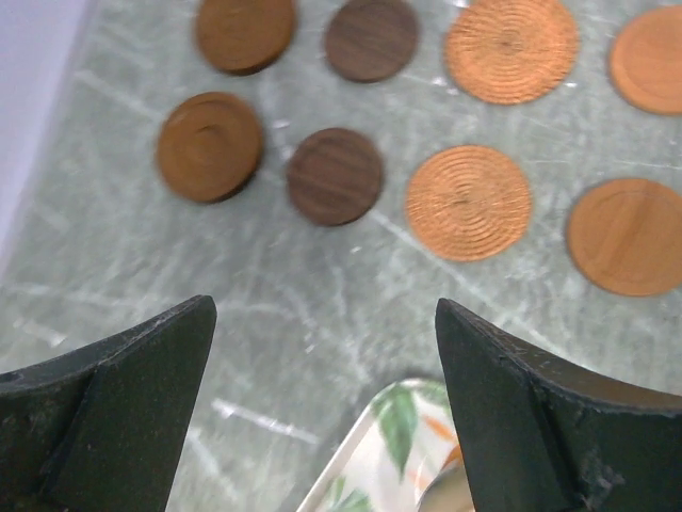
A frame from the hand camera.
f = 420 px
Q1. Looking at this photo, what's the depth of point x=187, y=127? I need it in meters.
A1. It's about 0.403 metres away.

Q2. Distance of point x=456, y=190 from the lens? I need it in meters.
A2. Roughly 0.344 metres.

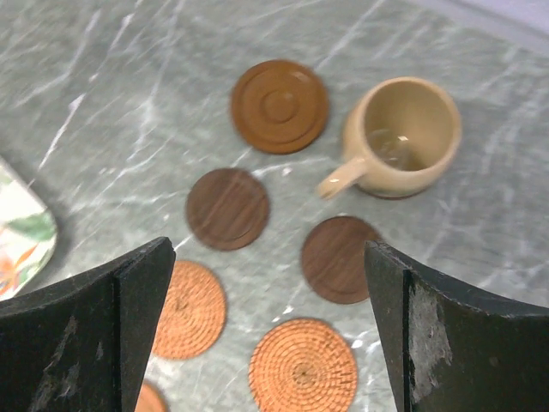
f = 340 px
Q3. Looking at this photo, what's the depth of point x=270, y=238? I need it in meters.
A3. It's about 0.362 metres away.

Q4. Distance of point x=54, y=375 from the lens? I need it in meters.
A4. Roughly 0.072 metres.

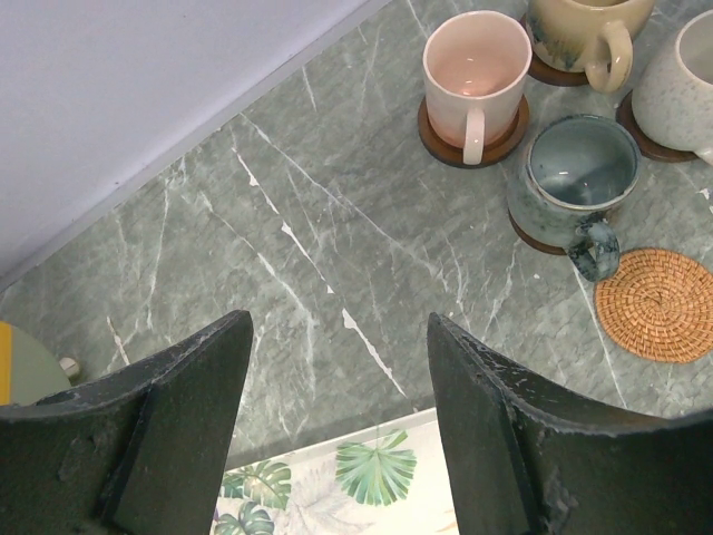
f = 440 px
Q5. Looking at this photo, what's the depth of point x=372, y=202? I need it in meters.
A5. It's about 0.451 metres away.

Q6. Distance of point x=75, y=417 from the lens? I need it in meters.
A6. Roughly 0.061 metres.

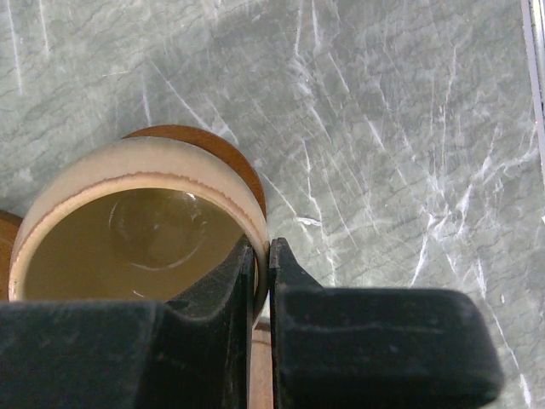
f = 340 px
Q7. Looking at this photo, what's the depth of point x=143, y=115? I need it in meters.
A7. It's about 0.199 metres away.

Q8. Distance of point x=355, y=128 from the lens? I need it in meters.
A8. Roughly 0.214 metres.

